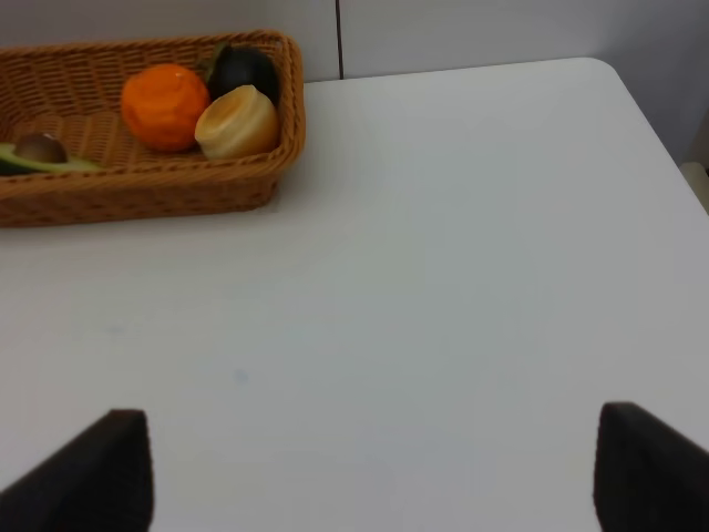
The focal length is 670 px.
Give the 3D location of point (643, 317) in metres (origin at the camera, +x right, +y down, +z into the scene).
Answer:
(0.192, 0.030, 0.446)

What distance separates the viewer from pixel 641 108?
695 mm

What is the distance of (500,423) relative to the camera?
0.399 m

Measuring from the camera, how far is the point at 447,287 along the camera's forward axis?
47.1 cm

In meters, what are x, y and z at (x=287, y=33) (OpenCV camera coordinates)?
(-0.061, -0.218, 0.617)

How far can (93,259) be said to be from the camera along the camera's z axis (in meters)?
0.507

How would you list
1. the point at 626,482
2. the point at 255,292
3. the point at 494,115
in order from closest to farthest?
the point at 626,482 < the point at 255,292 < the point at 494,115

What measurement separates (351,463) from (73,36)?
1.545ft

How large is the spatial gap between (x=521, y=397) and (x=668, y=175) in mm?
246

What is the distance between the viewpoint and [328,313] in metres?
0.462

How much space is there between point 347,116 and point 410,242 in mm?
167

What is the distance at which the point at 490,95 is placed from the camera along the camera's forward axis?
0.616 metres

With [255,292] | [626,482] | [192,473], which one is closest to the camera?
[626,482]

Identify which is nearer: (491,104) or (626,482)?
(626,482)

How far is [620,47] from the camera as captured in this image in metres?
0.638

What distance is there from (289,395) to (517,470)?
14.3cm

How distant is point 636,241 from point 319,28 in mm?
332

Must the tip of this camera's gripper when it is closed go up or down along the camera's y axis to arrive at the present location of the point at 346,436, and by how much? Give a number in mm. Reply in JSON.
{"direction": "down", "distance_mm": 67}

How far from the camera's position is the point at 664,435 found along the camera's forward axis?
0.334 ft

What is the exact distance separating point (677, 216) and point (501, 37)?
0.238 m

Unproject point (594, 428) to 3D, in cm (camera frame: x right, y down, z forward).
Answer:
(14.1, 9.2, 39.5)

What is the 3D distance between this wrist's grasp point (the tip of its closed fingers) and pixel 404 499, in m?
0.271

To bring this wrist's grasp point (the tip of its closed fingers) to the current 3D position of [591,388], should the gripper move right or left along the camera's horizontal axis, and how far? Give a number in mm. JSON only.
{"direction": "right", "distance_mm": 141}

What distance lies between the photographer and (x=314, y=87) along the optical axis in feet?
2.112

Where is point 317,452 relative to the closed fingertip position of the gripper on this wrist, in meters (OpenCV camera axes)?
(-0.026, 0.076, 0.274)

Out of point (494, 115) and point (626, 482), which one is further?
point (494, 115)

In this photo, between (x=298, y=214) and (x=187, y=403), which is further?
(x=298, y=214)
